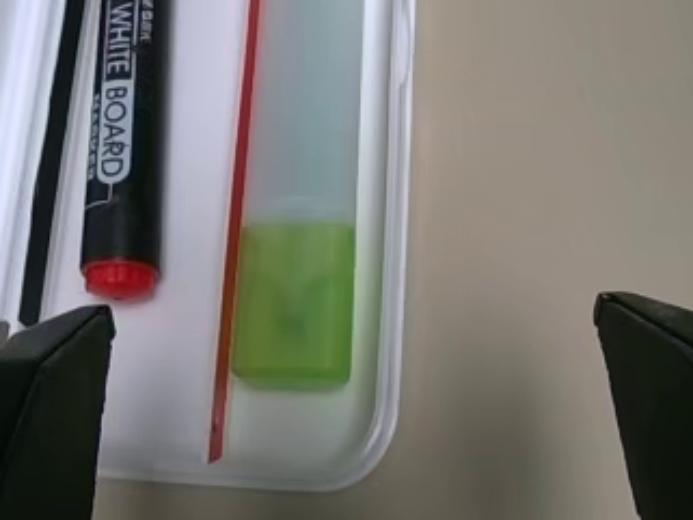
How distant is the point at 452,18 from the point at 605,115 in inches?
1.74

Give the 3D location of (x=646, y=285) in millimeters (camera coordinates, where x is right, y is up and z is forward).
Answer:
(64, -6, 188)

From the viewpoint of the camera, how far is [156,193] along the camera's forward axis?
197 millimetres

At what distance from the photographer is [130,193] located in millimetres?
191

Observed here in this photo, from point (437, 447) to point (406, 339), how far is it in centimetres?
2.4

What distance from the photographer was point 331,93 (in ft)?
0.67

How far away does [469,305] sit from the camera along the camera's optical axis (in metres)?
0.19

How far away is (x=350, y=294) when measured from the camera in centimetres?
18.6

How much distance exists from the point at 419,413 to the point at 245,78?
0.09 meters

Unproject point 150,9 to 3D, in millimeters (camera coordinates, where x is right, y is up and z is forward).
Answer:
(-48, 61, 207)

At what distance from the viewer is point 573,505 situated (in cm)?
17.5

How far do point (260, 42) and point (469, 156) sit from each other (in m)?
0.06

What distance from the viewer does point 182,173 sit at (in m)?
0.20

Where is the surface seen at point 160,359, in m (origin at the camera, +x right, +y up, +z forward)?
(-0.042, -0.022, 0.190)

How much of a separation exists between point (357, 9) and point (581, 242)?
7.7 cm

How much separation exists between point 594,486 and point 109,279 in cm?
11.3

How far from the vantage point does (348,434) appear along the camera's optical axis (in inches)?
7.18

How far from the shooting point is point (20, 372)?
0.311ft
